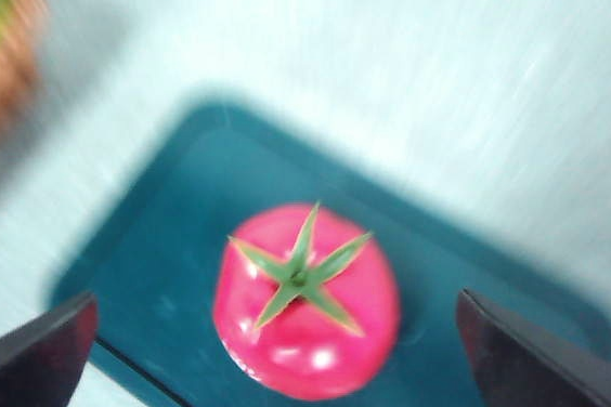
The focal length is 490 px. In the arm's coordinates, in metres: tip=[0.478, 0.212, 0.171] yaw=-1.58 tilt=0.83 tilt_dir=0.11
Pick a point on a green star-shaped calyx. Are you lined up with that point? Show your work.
Green star-shaped calyx: pixel (300, 274)
Going straight down, the gripper lands at: (298, 346)
Error right in the image: about 0.002 m
Error up in the image: about 0.025 m
Image right, in the arm's axes = (cos(yaw), sin(yaw)) = (cos(-1.58), sin(-1.58)) = (-0.009, -1.000)
Image up, in the arm's axes = (-sin(yaw), cos(yaw)) = (1.000, -0.009)
Move = error right * image right + error up * image up = 0.002 * (-0.009, -1.000) + 0.025 * (1.000, -0.009) = (0.025, -0.002) m
Target = tip + move = (0.478, 0.212) + (0.025, -0.002) = (0.503, 0.210) m
Distance to move = sqrt(0.025^2 + (-0.002)^2) = 0.025 m
Lined up (within 0.02 m)? 0.025 >= 0.02, so no
